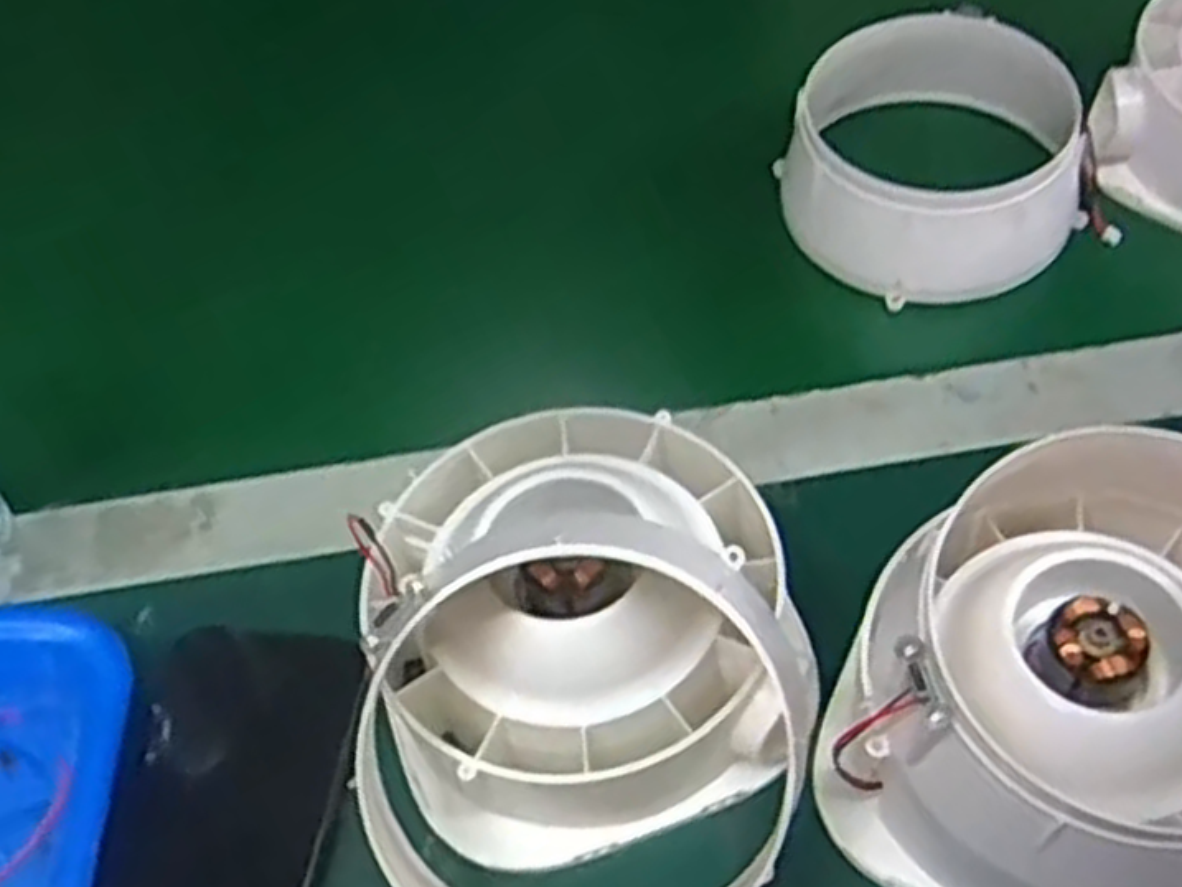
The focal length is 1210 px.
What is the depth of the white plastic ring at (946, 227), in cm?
51.5
